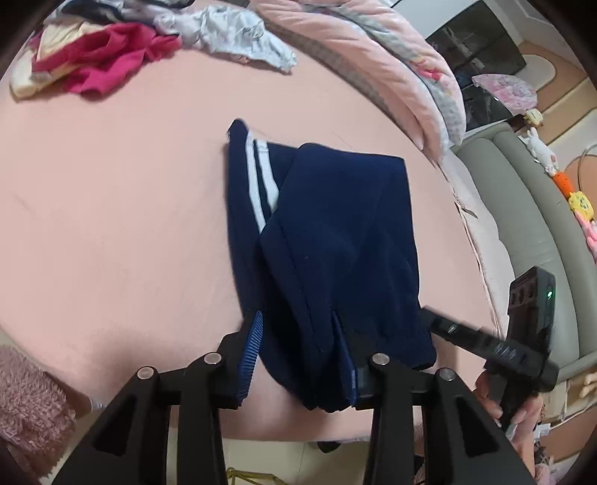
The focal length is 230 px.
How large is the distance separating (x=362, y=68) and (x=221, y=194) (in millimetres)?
759

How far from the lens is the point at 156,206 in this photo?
15.4 centimetres

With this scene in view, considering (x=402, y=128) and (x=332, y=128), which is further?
(x=402, y=128)

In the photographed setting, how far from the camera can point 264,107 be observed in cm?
29.1

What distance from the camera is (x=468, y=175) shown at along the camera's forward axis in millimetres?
1047

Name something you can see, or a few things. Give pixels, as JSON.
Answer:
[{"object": "quilted pink duvet", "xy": [392, 63]}, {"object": "fuzzy pink rug", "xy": [26, 407]}, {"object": "smooth grey padded bed surround", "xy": [530, 209]}]

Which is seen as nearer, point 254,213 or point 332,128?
point 254,213

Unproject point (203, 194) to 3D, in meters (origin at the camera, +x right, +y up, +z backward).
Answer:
(-0.080, 0.052, -0.182)

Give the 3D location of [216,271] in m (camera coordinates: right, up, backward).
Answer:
(-0.059, -0.012, -0.164)

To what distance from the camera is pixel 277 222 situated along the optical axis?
0.514ft

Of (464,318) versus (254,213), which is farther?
(464,318)

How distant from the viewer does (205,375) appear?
69 mm

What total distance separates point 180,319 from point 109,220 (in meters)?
0.091

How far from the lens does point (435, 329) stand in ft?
0.797

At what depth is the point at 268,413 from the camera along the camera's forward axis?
13.0 centimetres

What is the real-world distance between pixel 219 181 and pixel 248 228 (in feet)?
0.215

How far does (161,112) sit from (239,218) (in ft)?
0.544

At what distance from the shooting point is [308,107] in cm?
37.0
